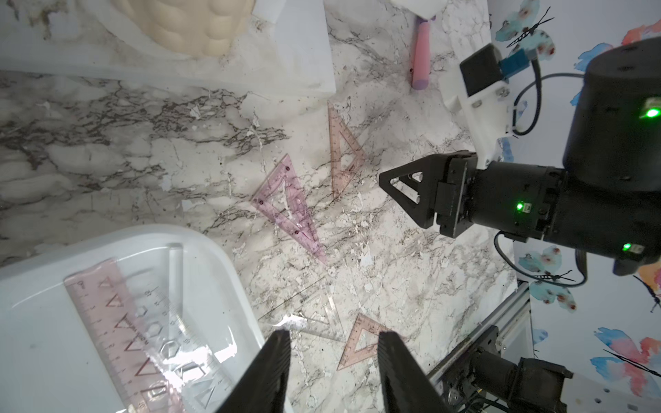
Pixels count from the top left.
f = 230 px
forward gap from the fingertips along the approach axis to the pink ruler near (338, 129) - 0.25 metres
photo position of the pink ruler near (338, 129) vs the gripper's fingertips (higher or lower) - higher
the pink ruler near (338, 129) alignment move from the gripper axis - 0.01 metres right, 0.04 metres up
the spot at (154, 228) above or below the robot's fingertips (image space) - above
